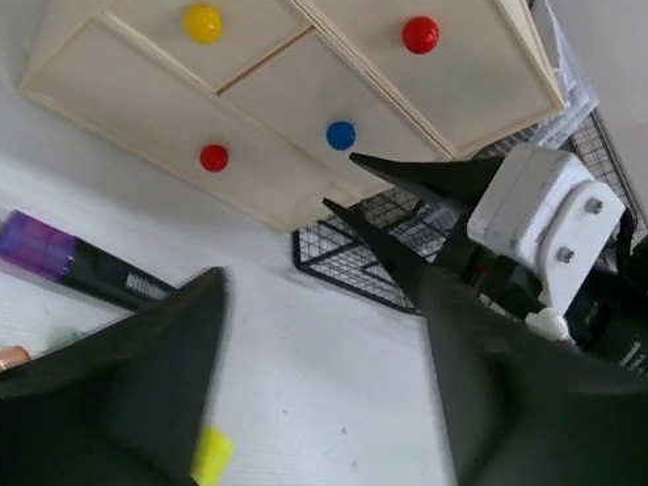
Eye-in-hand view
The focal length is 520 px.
**Give the horizontal offset in the image from the fingertips to the yellow cap at (x=215, y=449). (in centimetres) Use signs: + is right.**
-6.6

**fingertips to the blue knob at (x=341, y=135), forward component along the gripper's axis only in centimetres?**
16.7

**How far are the tips of the gripper jaws from the purple-capped black highlighter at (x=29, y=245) in centimetres?**
17.8

**Along the approach direction, how far must the gripper still advance to reach the yellow knob at (x=203, y=24) in centimetres?**
15.1

